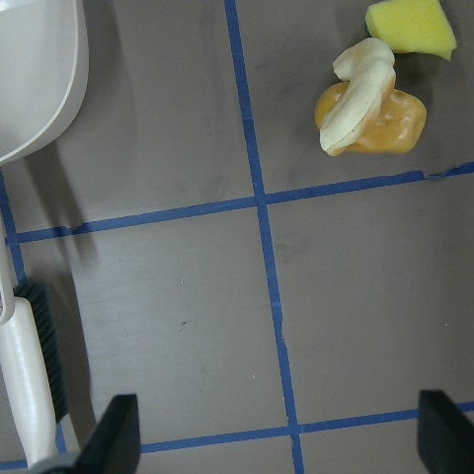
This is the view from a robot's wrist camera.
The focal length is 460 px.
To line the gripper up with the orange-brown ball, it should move 4.0 inches to the right and 5.0 inches up.
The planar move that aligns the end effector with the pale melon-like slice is 2.9 inches to the right and 6.0 inches up.
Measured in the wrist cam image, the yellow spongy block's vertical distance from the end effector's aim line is 8.2 inches up.
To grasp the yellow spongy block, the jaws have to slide right.
